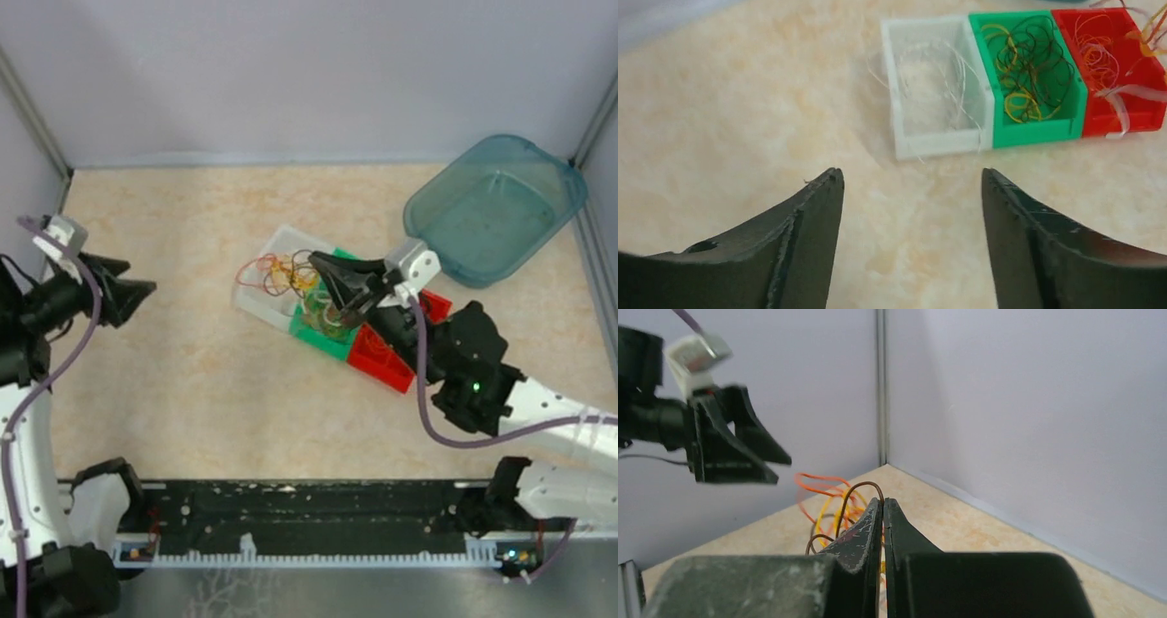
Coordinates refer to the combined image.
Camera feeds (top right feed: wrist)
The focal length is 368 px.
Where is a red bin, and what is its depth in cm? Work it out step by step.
Position in the image: (1140, 110)
Edge pixels: (1100, 9), (1130, 132)
Apparent span = √((1130 − 1100)² + (132 − 9)²) = 127 px
True span ≈ 18.1 cm
Distance from the camera = focal length × true span ÷ apparent span = 368 × 18.1 ÷ 127 = 52.4 cm
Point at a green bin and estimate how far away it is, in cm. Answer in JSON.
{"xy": [987, 17], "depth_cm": 49.6}
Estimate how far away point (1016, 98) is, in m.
0.505
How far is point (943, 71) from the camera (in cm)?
53.7
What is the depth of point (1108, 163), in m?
0.490
